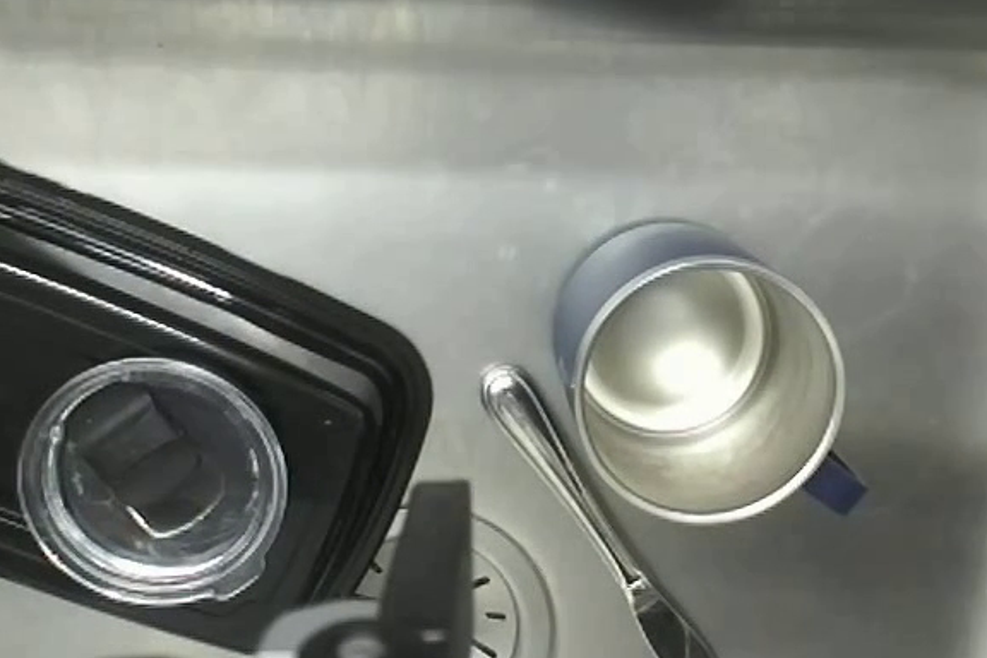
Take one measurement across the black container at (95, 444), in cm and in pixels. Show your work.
Actual size ≈ 13.8 cm
Opposite edges: (41, 590), (176, 231)
Apparent size = √((176 − 41)² + (590 − 231)²) = 384 px
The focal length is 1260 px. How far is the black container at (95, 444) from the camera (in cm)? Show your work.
Distance from the camera = focal length × actual size / apparent size = 1260 × 13.8 / 384 = 45.3 cm
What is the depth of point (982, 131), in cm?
49.1
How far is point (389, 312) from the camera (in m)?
0.487
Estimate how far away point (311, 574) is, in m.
0.463
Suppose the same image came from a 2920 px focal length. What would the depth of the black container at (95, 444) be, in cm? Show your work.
Distance from the camera = focal length × actual size / apparent size = 2920 × 13.8 / 384 = 104.9 cm
